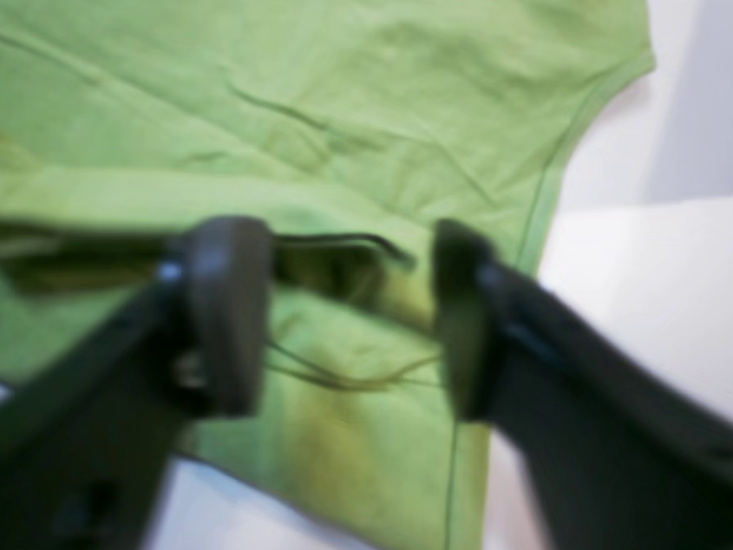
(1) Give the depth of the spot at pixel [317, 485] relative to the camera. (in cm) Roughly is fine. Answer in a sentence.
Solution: The spot at pixel [317, 485] sits 17 cm from the camera.
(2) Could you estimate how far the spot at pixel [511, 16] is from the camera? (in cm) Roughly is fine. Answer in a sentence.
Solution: Along the camera's viewing axis, the spot at pixel [511, 16] is 22 cm out.
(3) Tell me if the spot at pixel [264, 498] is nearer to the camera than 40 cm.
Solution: yes
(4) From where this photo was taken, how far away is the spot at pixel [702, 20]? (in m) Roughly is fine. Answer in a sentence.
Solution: The depth of the spot at pixel [702, 20] is 0.26 m.
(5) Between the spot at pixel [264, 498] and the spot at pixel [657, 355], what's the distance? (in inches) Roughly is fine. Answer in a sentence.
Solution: The actual distance between the spot at pixel [264, 498] and the spot at pixel [657, 355] is close to 8 in.
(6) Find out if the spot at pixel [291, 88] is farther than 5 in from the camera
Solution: yes
